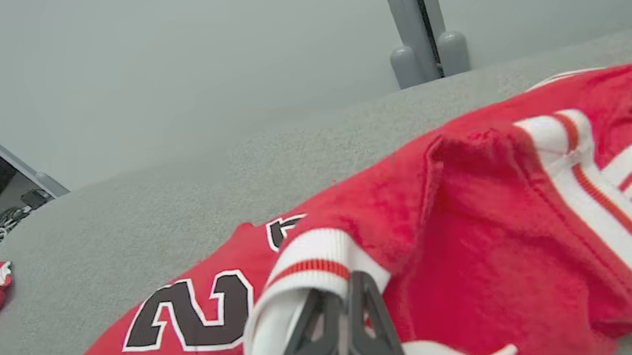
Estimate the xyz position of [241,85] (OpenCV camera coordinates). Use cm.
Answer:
(-12.9, -15.9, 77.1)

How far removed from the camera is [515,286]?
144 millimetres

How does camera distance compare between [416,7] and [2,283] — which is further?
[416,7]

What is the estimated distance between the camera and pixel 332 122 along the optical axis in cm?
35.4

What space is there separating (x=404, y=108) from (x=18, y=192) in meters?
1.94

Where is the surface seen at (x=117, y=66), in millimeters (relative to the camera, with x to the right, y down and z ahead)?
(-357, -197, 802)

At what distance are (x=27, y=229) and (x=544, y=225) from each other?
0.63 meters

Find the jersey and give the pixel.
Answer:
(470, 241)

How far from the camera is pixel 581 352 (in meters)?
0.13

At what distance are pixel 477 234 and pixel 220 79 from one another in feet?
2.26

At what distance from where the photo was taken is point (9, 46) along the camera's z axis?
2.700ft

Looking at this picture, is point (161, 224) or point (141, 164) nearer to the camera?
point (161, 224)

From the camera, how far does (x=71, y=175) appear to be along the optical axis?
1082 millimetres

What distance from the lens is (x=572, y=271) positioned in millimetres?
139

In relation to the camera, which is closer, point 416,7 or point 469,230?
point 469,230

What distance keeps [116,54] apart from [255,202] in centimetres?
60.6

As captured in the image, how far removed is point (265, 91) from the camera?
76.7cm

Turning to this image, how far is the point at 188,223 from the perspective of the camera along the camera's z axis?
33.8cm
